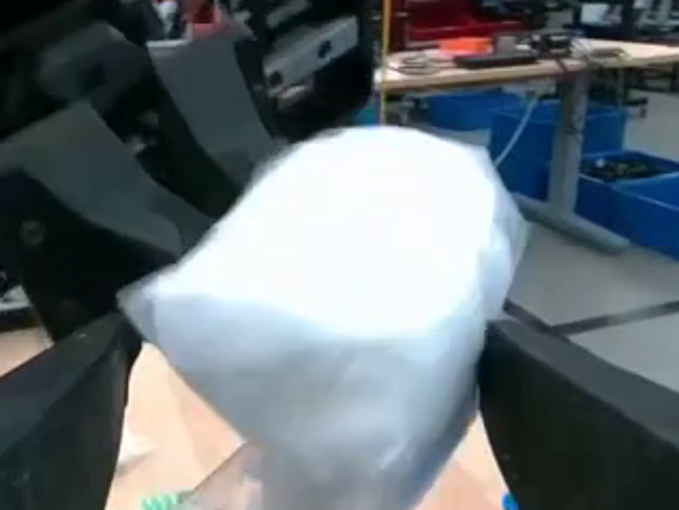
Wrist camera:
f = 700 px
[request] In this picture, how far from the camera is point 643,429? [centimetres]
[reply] 7.4 cm
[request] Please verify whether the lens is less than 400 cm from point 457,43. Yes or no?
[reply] yes
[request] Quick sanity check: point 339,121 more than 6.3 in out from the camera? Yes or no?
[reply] yes
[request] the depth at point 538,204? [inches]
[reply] 131.1 in
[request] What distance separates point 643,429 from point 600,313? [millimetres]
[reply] 2527 mm
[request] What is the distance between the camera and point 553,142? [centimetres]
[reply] 325.8 cm
